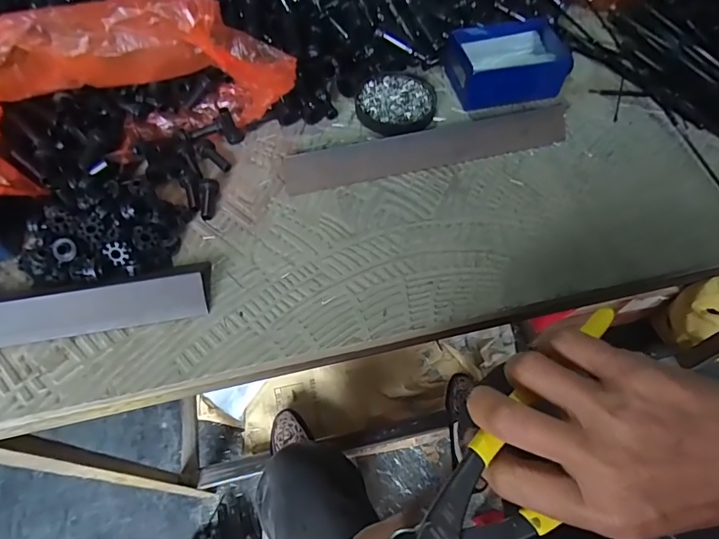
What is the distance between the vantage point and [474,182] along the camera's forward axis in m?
0.431

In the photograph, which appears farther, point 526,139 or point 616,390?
point 526,139

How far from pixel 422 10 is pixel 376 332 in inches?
15.31

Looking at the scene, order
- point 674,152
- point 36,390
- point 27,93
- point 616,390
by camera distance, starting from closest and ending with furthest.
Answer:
point 616,390 < point 36,390 < point 27,93 < point 674,152

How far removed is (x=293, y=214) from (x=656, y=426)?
0.315 meters

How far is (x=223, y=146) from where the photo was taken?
18.00 inches

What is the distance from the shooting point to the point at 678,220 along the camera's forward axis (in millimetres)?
399

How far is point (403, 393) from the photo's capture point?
3.437 feet

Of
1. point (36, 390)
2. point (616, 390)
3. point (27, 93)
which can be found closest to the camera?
point (616, 390)

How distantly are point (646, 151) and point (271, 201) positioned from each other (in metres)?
0.381

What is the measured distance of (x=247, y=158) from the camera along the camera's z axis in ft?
1.474

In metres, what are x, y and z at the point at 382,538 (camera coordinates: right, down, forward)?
(0.011, 0.122, 0.202)

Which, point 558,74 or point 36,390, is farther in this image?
point 558,74

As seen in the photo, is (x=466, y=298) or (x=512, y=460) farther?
(x=466, y=298)

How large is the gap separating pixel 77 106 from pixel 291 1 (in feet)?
0.830

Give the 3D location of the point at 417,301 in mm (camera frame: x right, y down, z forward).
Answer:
(47, 26, 362)

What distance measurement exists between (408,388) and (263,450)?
351mm

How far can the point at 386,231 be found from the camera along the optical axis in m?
0.401

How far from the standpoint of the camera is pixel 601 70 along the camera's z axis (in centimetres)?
52.2

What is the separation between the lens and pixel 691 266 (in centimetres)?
37.2

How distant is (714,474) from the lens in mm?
175

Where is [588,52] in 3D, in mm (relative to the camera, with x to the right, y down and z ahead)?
(277, -263, 541)

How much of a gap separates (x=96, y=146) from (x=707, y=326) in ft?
3.849
